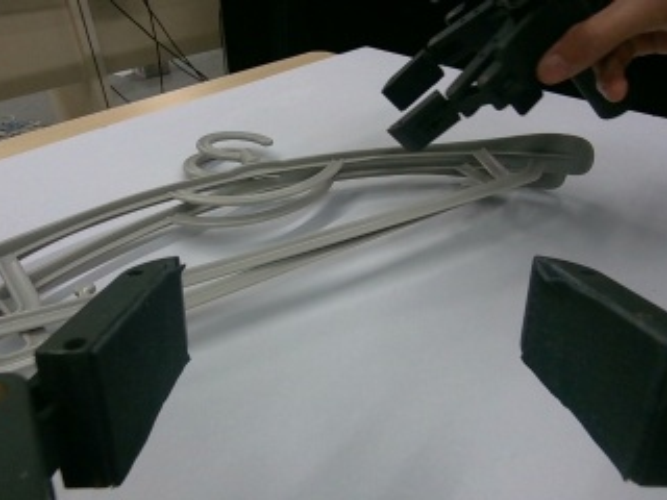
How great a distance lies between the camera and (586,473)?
0.184 meters

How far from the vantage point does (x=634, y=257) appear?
0.295 m

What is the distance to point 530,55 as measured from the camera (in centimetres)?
24.1

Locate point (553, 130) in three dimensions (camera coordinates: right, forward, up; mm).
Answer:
(215, 448, 117)

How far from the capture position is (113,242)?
0.892ft

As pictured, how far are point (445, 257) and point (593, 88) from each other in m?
0.138

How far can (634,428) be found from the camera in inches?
2.84

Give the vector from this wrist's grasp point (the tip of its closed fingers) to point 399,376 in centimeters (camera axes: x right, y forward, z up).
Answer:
(2.5, 10.4, -5.3)

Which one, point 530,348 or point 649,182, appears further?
point 649,182

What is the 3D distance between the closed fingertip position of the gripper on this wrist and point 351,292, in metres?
0.149

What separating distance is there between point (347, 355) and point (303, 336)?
0.025m

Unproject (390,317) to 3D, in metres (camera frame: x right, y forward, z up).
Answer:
(0.031, 0.247, -0.037)

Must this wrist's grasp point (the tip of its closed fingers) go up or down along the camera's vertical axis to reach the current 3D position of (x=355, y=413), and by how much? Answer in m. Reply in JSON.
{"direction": "down", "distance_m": 0.065}

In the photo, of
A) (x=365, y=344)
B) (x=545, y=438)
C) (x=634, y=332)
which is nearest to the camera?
(x=634, y=332)

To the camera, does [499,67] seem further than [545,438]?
Yes

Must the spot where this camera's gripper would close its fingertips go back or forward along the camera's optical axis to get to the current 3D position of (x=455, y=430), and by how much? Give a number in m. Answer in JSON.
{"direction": "forward", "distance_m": 0.083}

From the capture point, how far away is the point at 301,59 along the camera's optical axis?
672mm

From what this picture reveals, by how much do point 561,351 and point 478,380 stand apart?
0.137 metres

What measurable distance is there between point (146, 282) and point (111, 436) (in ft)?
0.091

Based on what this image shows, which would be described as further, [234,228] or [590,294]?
[234,228]

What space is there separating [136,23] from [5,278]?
5.413 ft

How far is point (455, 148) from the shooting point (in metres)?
0.331

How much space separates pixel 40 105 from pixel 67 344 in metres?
2.474

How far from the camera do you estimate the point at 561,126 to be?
1.490 ft

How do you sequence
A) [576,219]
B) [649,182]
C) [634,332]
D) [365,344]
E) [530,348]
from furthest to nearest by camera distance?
[649,182] > [576,219] > [365,344] > [530,348] > [634,332]

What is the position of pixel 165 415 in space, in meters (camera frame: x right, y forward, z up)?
(-0.074, 0.197, -0.073)

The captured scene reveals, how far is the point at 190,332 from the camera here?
0.235 meters
